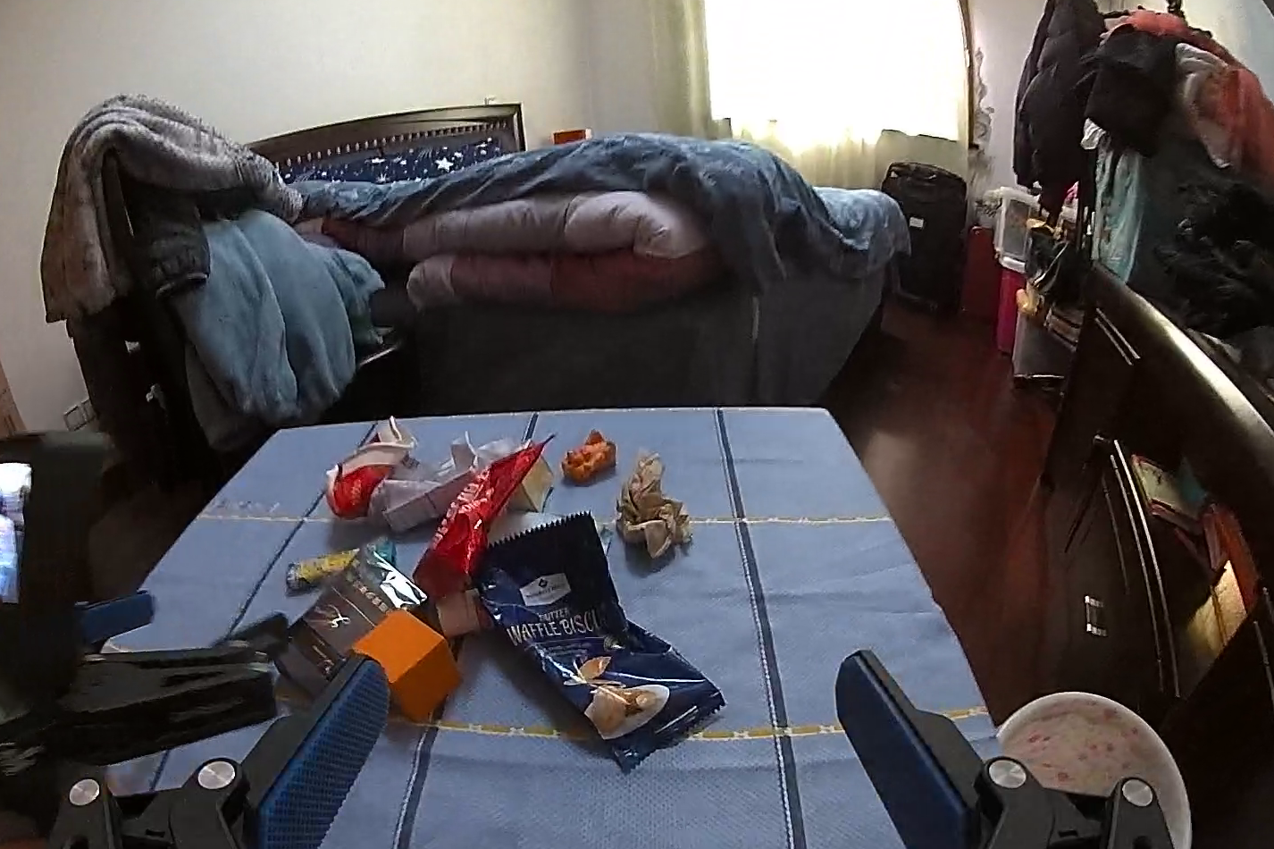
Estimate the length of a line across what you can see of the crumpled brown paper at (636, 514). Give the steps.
Actual span ≈ 3.8 cm
Opposite edges: (616, 525), (671, 497)
Apparent span = √((671 − 616)² + (525 − 497)²) = 62 px
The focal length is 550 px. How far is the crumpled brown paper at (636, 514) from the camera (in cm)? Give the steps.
Distance = focal length × actual span / apparent span = 550 × 3.8 / 62 = 33.7 cm
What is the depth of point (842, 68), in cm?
204.0
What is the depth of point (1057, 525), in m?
0.949
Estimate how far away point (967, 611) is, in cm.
89.0
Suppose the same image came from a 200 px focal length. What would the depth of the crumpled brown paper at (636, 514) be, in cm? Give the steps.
Distance = focal length × actual span / apparent span = 200 × 3.8 / 62 = 12.3 cm
